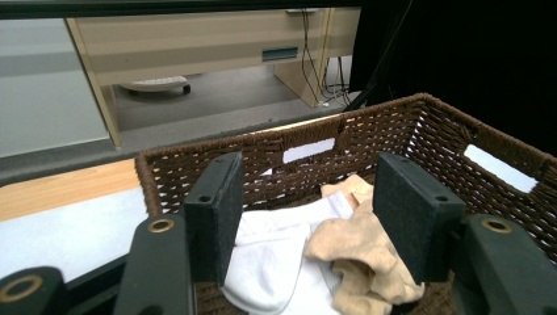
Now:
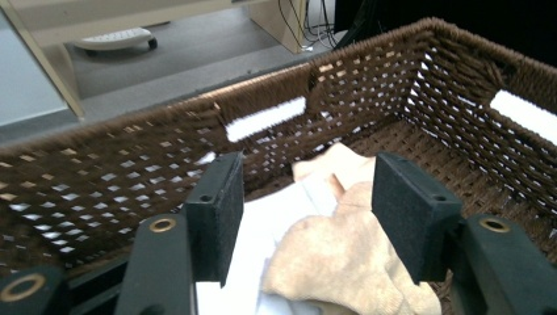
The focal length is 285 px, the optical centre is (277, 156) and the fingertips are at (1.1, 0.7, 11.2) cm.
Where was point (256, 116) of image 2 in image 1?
[303, 147]
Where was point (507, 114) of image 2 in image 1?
[475, 161]
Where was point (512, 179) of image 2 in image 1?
[483, 209]
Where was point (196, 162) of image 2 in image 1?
[260, 173]
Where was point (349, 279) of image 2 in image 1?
[363, 248]
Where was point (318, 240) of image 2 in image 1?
[341, 230]
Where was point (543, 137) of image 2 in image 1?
[498, 177]
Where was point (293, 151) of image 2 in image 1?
[322, 176]
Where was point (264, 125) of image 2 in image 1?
[306, 154]
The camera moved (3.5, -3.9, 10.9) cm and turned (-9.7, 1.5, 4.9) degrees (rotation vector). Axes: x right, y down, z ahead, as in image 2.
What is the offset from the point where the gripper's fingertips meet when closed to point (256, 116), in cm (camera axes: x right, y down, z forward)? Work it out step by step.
Same point in image 1: (303, 147)
Lens distortion: small
Without the rotation = (303, 147) rotated by (9.7, -1.5, -4.9) degrees = (293, 96)
Disparity in x = 293 - 256 = 37 px
Pixels from centre = 293 - 277 = 16 px
Depth = (focal length * move right - pixels from centre * move ahead) / disparity = (285 * 3.5 - 16 * 10.9) / 37 = (997.5 - 174.4) / 37 = 823.1 / 37 = 22.2 cm
Right of the camera = (x - centre x) * depth / focal length = (256 - 277) * 22.2 / 285 = -1.6 cm
Down from the camera = (y - centre y) * depth / focal length = (116 - 156) * 22.2 / 285 = -3.1 cm
Offset = (right, down, depth) - fingertips = (-1.6, -3.1, 22.2) - (1.1, 0.7, 11.2) = (-2.7, -3.8, 11.0) cm
Between the fingers? no
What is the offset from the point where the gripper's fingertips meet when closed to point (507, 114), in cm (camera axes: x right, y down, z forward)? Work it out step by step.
Same point in image 1: (475, 161)
Lens distortion: small
Without the rotation = (475, 161) rotated by (9.7, -1.5, -4.9) degrees = (465, 96)
Disparity in x = 465 - 507 = -42 px
Pixels from centre = 465 - 277 = 188 px
Depth = (focal length * move right - pixels from centre * move ahead) / disparity = (285 * 3.5 - 188 * 10.9) / (-42) = (997.5 - 2049.2) / (-42) = -1051.7 / (-42) = 25.0 cm
Right of the camera ≈ 20.4 cm
Down from the camera ≈ -3.7 cm
Offset = (right, down, depth) - fingertips = (20.4, -3.7, 25.0) - (1.1, 0.7, 11.2) = (19.3, -4.4, 13.8) cm
Between the fingers? no
